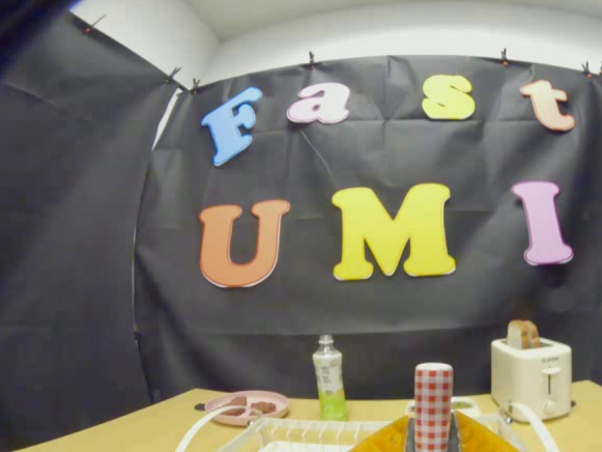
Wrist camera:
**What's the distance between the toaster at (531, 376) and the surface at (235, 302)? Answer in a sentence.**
They're about 853 millimeters apart.

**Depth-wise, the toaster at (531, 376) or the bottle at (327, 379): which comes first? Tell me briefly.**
The toaster, I think.

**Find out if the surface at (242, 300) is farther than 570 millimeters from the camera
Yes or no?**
yes

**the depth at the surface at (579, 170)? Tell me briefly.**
Looks like 832 millimeters.

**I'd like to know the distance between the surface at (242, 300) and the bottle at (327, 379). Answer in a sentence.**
It's about 474 millimeters.

